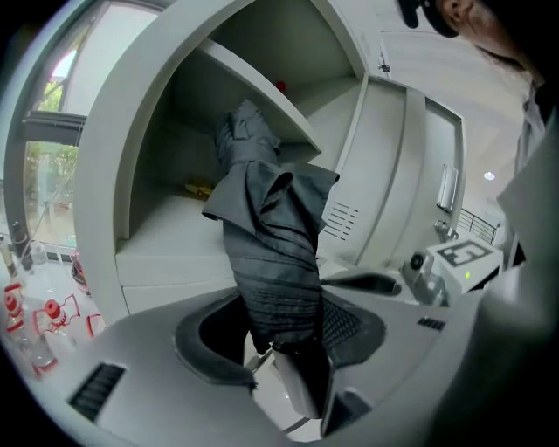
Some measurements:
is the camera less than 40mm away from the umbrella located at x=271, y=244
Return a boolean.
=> false
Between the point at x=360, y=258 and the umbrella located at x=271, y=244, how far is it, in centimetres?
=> 20cm
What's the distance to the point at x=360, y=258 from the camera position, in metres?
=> 0.20m or so.
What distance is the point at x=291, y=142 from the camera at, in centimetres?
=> Around 29cm.
